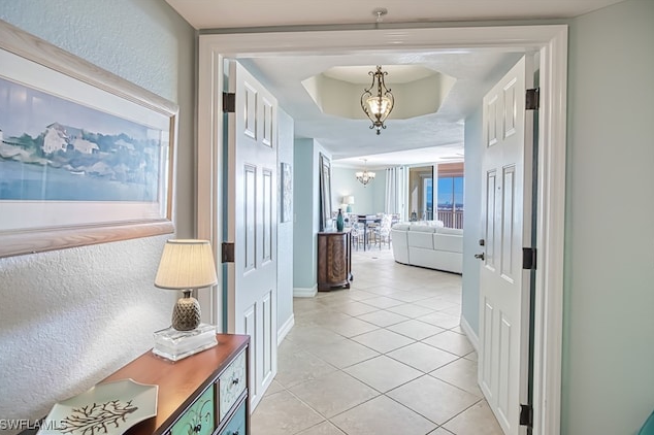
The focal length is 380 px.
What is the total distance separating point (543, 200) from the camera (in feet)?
5.95

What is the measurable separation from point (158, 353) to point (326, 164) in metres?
5.28

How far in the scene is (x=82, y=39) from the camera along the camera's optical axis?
1.19 meters

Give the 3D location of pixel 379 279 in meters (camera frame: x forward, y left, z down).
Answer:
(6.56, -0.91, 1.09)

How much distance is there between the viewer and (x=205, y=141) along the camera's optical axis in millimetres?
1955

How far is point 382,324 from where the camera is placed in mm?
4178

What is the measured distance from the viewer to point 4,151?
35.5 inches

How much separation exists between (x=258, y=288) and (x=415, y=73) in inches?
103

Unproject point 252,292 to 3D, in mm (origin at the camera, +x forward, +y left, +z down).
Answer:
(2319, 462, 461)

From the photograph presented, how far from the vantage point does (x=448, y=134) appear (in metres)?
4.99

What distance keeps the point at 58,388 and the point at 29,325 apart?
0.23 metres

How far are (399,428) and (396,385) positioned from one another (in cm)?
54

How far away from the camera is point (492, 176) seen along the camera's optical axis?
96.0 inches

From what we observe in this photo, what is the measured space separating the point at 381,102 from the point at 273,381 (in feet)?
7.76

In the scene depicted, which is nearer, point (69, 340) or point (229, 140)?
point (69, 340)

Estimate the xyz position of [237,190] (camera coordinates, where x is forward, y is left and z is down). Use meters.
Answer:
(2.11, 0.50, -0.15)

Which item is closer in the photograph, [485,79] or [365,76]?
[485,79]

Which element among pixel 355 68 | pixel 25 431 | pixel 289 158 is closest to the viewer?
pixel 25 431

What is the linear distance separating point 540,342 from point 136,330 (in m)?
1.84

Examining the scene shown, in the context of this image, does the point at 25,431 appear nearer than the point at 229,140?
Yes

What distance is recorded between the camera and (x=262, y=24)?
1903mm

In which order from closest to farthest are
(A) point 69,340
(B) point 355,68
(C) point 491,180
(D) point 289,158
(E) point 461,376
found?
(A) point 69,340 < (C) point 491,180 < (E) point 461,376 < (B) point 355,68 < (D) point 289,158

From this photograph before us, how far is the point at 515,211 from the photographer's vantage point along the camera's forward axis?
6.64 feet
